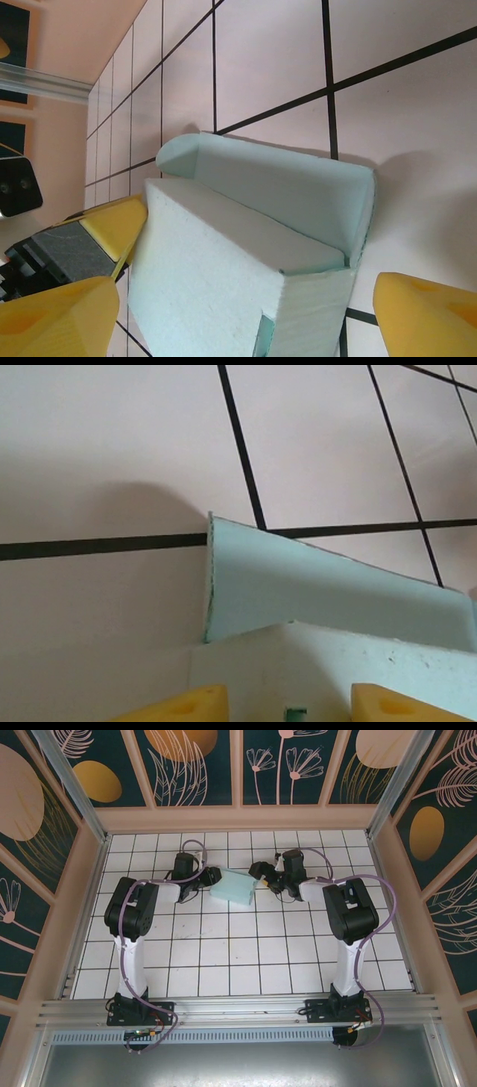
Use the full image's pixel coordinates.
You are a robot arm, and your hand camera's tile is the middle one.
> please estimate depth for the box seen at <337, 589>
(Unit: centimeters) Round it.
16 cm.
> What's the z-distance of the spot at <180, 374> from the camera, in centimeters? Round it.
15 cm.
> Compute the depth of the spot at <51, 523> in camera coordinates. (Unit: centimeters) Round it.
11 cm.
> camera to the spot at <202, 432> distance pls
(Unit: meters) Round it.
0.15 m.
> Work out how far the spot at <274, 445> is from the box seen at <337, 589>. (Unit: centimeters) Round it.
6 cm.
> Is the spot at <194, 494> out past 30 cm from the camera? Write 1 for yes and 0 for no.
0
